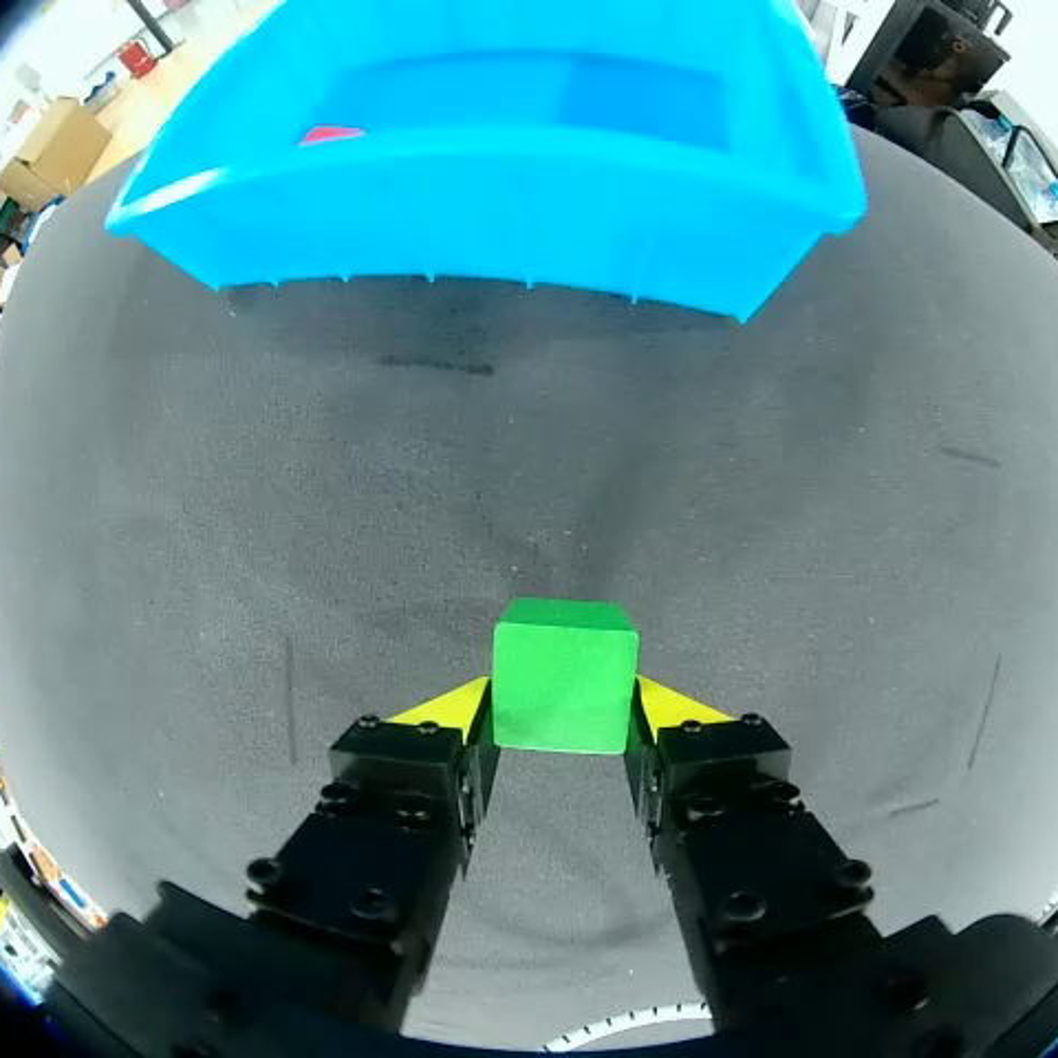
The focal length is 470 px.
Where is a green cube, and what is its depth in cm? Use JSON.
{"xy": [565, 655], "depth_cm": 9.7}
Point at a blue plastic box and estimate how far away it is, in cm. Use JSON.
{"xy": [638, 148], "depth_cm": 6.9}
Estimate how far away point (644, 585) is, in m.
0.135
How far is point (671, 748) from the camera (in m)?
0.075
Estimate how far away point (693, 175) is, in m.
0.074
